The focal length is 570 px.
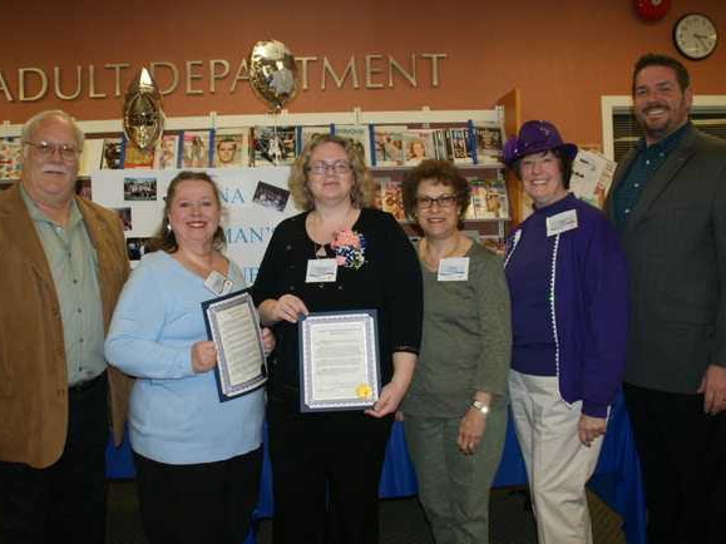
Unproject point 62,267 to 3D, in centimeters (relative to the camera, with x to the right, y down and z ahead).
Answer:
(-111, -2, 211)

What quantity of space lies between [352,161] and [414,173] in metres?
0.32

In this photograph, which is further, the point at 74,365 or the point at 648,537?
the point at 648,537

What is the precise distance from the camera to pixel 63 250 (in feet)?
7.02

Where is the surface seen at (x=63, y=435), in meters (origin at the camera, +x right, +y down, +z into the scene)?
(-1.06, 0.58, 2.01)

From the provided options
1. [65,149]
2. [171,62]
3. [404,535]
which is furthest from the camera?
[171,62]

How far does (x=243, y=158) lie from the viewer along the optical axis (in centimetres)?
498

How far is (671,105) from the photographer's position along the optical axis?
2.38 m

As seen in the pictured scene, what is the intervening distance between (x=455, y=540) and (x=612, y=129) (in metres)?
4.86

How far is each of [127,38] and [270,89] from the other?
105 inches

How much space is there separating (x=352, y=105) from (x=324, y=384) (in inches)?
164

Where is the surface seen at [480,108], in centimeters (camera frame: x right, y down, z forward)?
(115, -160, 563)

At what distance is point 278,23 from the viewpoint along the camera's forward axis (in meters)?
5.52

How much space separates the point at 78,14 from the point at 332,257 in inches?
197

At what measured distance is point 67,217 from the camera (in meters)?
2.22

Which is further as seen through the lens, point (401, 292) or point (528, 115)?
point (528, 115)

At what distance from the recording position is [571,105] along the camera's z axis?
5.73m

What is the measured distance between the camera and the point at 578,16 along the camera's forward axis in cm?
571

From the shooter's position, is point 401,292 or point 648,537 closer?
point 401,292

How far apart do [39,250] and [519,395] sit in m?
1.88

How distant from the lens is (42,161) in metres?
2.12

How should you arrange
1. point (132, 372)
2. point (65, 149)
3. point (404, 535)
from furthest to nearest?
point (404, 535), point (65, 149), point (132, 372)

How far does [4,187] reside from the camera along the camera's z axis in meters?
5.30
